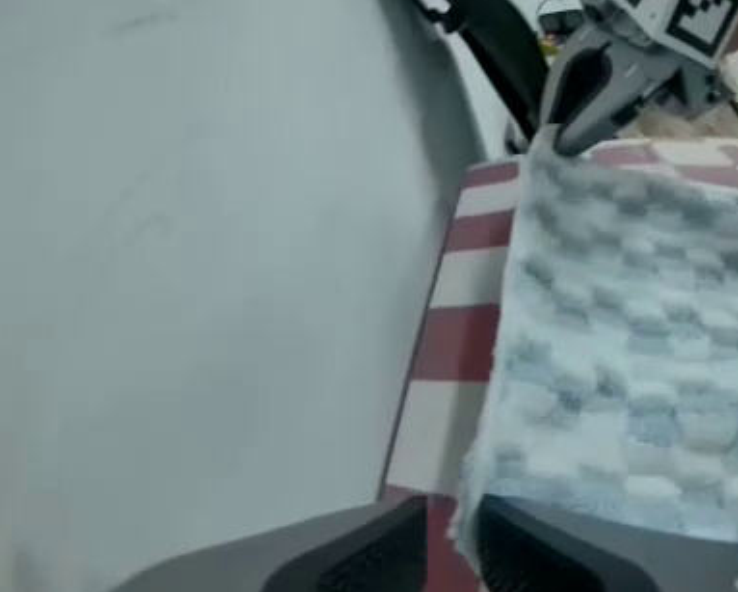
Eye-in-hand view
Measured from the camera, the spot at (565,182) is 18 cm away.
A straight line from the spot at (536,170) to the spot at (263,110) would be 21 cm long.
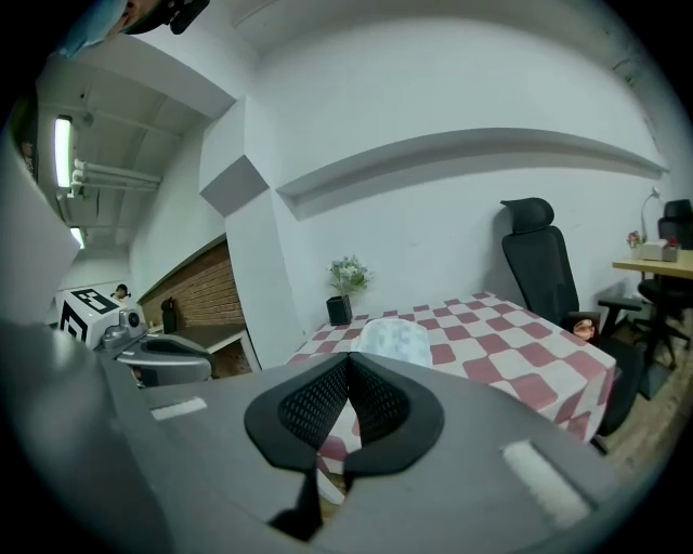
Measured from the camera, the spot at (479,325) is 40 cm away.
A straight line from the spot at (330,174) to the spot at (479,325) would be 88 cm long.
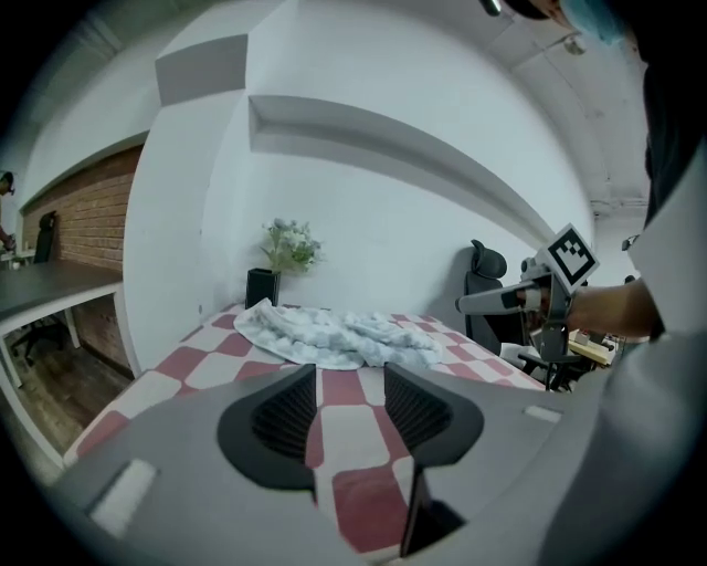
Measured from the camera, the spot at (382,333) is 32 cm away.
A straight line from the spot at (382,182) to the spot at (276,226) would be 46 cm long.
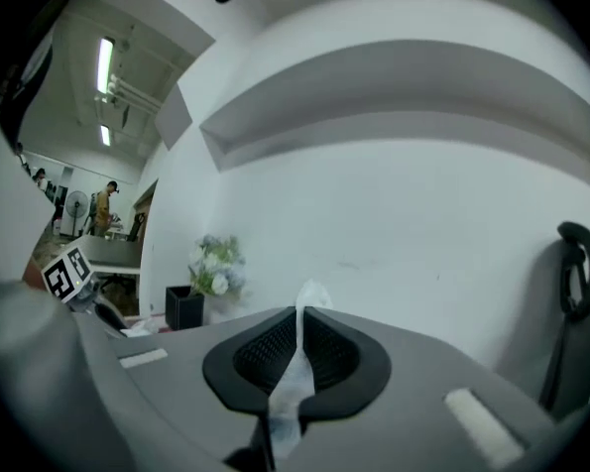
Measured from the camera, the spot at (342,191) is 31 cm away.
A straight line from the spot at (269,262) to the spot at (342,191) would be 25 cm long.
